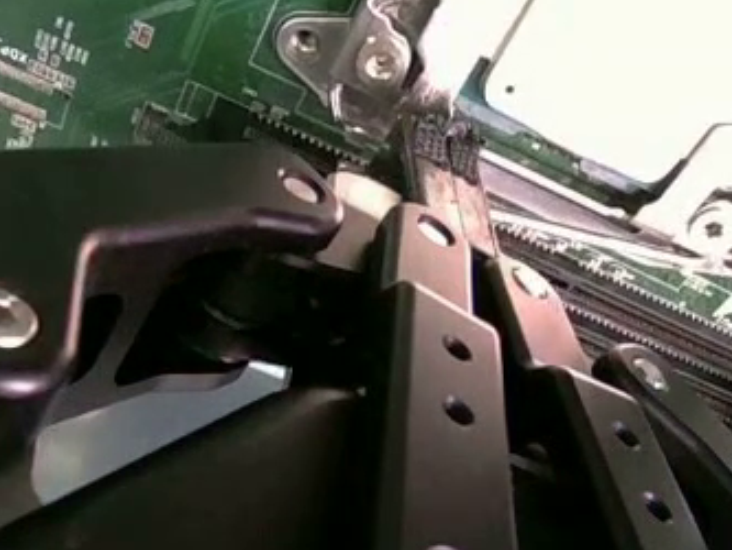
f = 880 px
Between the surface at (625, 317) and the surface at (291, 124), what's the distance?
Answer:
79 mm
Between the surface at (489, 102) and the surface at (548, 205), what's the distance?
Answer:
28 mm
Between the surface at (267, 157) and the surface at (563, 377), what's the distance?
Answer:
50 mm
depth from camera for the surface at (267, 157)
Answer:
123 mm
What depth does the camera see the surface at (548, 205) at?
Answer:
167 mm
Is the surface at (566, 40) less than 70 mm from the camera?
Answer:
no
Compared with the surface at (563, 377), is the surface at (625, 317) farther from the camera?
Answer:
yes
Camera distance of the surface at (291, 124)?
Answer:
161 mm
